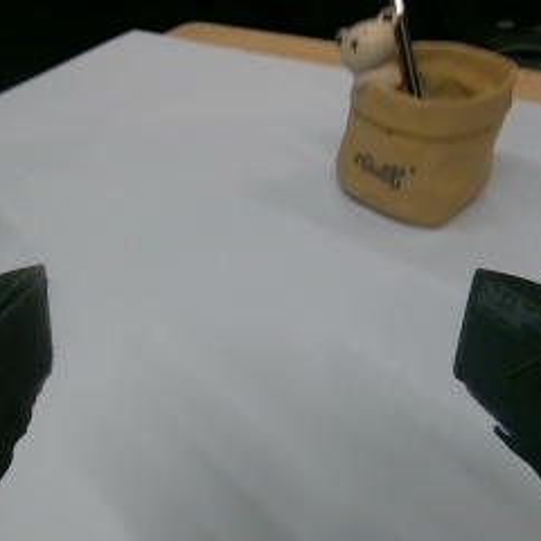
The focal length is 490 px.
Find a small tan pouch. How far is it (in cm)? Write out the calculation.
Position in the image: (415, 152)
Edges: (396, 218), (449, 43)
Span in pixels = sqrt((449 - 396)**2 + (218 - 43)**2) = 183 px
Actual span ~ 10.1 cm
Distance from the camera = focal length * actual span / span in pixels = 490 * 10.1 / 183 = 27.0 cm
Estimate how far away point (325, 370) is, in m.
0.224
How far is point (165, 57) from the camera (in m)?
0.541
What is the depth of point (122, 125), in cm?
43.9
